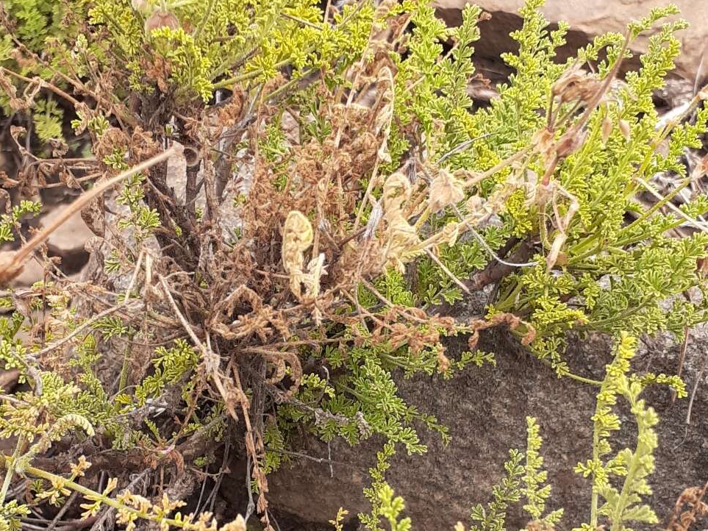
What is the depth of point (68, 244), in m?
0.641
